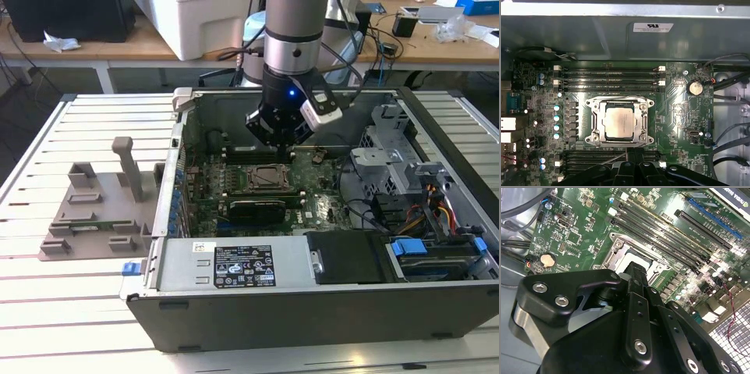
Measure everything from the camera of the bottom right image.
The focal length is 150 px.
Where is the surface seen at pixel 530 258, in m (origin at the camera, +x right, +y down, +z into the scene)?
(-0.136, -0.031, 0.218)

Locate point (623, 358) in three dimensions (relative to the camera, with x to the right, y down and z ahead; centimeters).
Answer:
(0.0, 3.2, 6.2)

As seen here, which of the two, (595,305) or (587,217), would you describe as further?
(587,217)

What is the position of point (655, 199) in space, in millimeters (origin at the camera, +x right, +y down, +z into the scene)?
(38, -100, 189)

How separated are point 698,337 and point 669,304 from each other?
0.108 ft

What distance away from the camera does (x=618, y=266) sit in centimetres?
22.9

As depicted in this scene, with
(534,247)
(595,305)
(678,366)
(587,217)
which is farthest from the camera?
(534,247)

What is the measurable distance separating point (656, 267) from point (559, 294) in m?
0.176

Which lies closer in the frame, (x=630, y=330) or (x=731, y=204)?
(x=630, y=330)

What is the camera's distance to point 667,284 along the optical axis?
0.810 feet

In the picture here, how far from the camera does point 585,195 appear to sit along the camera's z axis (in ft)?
0.615

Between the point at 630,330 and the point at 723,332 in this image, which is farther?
the point at 723,332

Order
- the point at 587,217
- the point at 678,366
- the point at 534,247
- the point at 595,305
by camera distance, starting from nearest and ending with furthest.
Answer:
1. the point at 678,366
2. the point at 595,305
3. the point at 587,217
4. the point at 534,247

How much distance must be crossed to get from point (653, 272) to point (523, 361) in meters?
0.191

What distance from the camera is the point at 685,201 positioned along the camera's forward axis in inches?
7.49

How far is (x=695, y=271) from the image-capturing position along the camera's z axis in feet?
0.733

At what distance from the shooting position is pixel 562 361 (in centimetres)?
5.3

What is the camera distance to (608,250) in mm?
223

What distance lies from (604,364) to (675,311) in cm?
7.3

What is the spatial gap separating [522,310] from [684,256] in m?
0.210

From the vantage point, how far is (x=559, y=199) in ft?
0.625

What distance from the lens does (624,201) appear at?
0.594 feet

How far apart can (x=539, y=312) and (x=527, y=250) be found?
0.717ft
